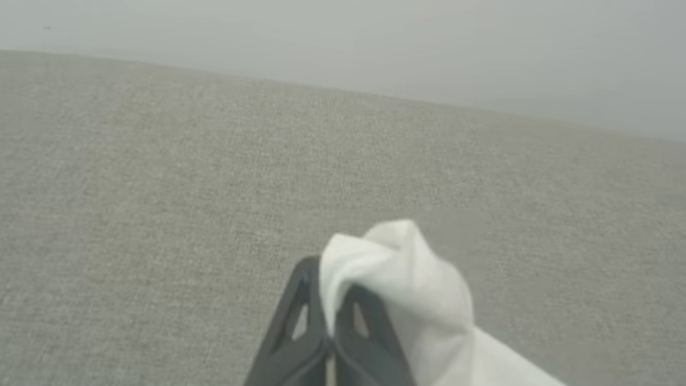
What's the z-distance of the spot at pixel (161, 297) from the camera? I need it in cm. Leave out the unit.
20.6

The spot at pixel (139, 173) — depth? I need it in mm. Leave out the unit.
271

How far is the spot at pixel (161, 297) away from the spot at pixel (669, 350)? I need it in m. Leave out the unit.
0.222

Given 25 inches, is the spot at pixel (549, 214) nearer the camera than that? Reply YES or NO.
YES

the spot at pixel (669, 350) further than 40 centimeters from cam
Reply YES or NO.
NO

